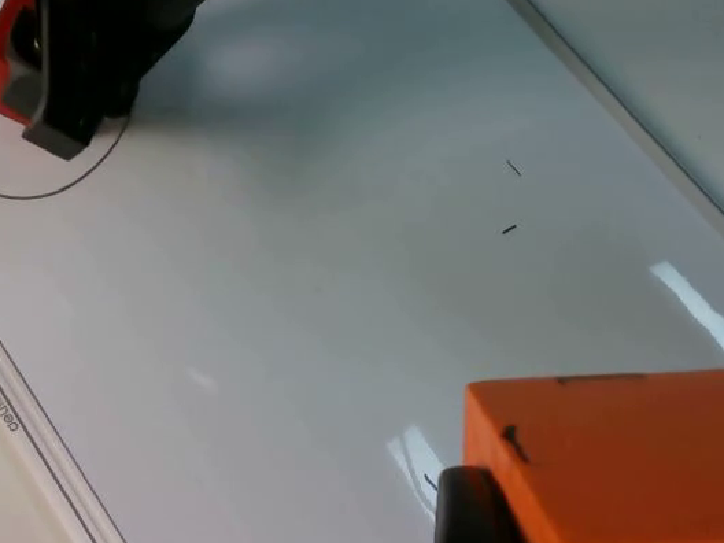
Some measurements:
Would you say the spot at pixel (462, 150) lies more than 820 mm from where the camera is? No.
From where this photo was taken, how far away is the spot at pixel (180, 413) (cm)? Somewhere near 39.1 cm.
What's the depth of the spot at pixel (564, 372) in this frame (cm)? 43.5 cm from the camera.
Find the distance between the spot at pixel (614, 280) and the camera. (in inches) It's roughly 18.3 in from the lens.
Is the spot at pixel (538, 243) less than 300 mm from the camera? No.
